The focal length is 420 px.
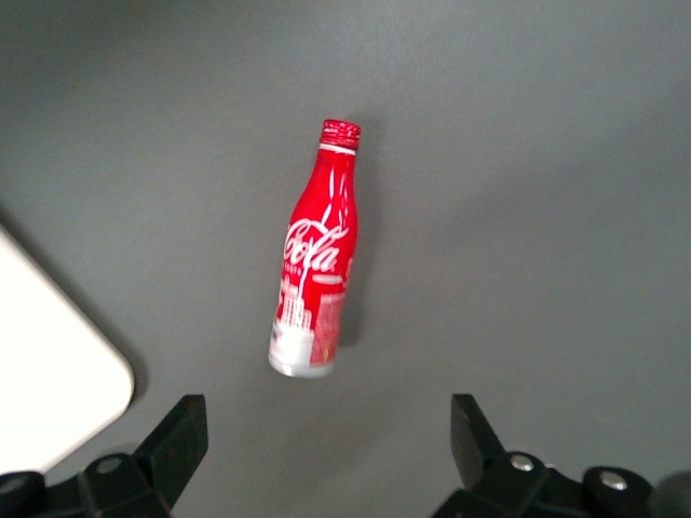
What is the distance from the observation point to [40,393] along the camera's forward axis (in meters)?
0.36

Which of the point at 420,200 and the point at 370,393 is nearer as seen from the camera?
the point at 420,200

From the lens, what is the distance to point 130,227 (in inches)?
13.22

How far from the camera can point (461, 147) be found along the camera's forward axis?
12.82 inches

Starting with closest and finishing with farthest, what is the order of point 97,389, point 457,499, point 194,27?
point 457,499, point 194,27, point 97,389

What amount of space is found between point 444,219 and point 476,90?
102 millimetres

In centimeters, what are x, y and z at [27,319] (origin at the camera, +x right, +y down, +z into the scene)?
(-27.3, 5.1, 34.8)

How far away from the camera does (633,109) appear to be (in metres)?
0.32

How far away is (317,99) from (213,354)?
9.00 inches

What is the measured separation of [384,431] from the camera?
0.38 meters

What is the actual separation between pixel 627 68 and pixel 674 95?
1.71 inches

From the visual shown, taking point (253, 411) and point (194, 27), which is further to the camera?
point (253, 411)

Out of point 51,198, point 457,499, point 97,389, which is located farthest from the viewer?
point 97,389

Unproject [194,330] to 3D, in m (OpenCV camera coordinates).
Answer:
(-0.133, 0.061, 0.354)

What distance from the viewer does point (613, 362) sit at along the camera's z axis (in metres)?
0.36

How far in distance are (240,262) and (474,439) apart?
0.27 meters

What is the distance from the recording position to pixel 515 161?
1.077 feet

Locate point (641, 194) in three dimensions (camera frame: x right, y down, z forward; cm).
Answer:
(23.7, -5.3, 33.5)

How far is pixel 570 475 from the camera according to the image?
0.39 m

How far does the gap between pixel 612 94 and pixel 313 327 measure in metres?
0.29

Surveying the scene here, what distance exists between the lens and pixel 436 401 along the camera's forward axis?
1.214 ft

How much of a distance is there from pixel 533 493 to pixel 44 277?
0.39m

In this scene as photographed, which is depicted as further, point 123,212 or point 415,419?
point 415,419
